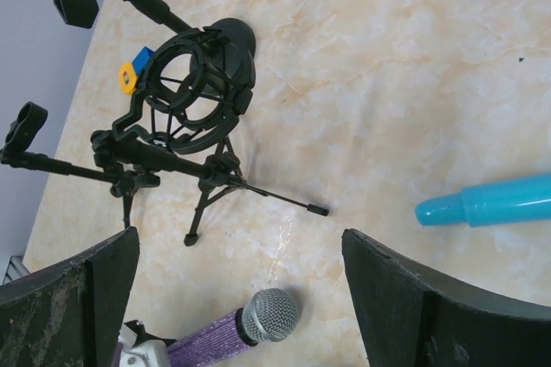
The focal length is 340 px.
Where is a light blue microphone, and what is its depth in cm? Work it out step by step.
Position in the image: (512, 199)
Opposite edges: (496, 182), (501, 224)
Apparent size = sqrt((501 - 496)^2 + (224 - 182)^2) = 42 px
Physical size: about 3.0 cm
Distance from the camera = focal length * physical size / apparent size = 340 * 3.0 / 42 = 24.3 cm
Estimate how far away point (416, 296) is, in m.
0.085
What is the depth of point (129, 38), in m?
0.640
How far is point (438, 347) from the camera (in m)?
0.076
